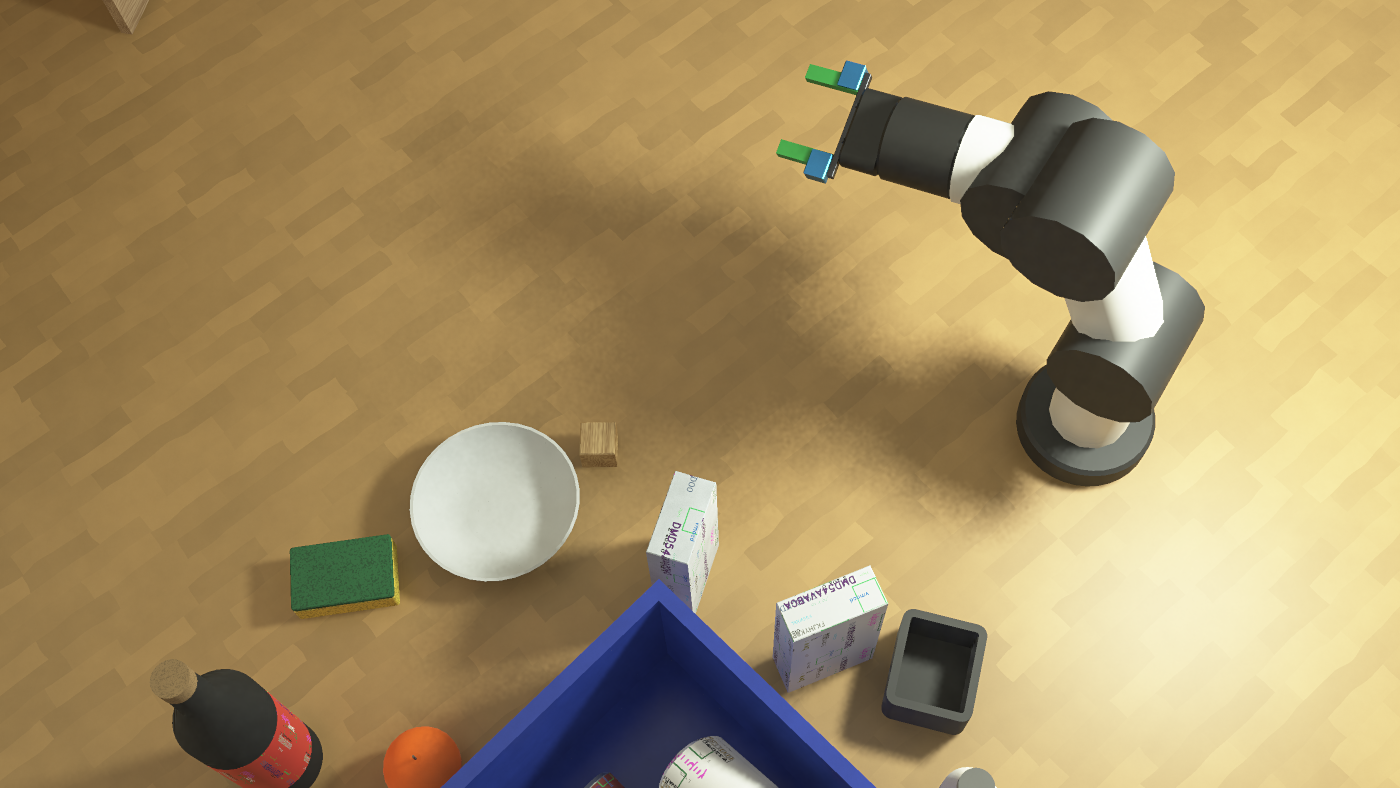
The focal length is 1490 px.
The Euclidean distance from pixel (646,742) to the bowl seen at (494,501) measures 1 foot.
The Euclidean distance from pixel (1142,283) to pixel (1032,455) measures 1 foot.
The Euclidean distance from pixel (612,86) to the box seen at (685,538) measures 2 feet.
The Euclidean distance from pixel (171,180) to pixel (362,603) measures 2 feet.
